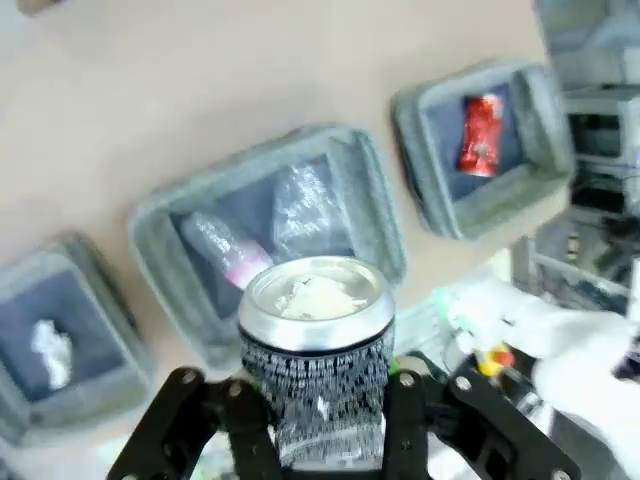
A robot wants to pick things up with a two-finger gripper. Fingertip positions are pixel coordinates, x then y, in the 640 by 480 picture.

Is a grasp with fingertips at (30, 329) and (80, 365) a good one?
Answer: Yes

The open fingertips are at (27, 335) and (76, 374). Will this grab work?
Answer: Yes

